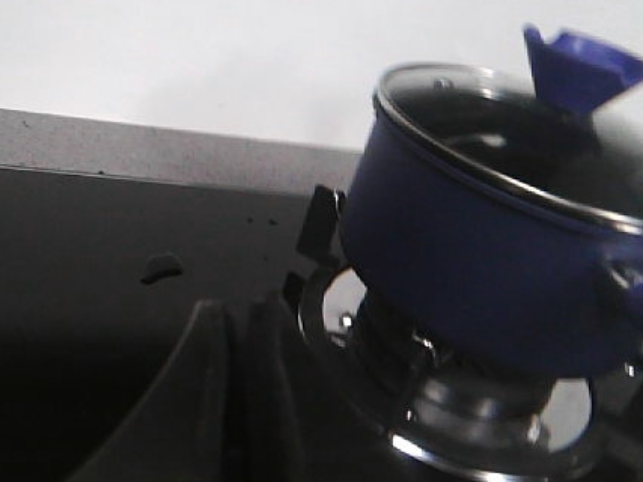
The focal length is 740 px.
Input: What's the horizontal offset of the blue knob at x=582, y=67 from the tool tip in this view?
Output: 14.6cm to the right
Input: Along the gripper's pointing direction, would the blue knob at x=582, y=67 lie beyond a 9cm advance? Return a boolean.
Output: True
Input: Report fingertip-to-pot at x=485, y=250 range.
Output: Roughly 21.2cm
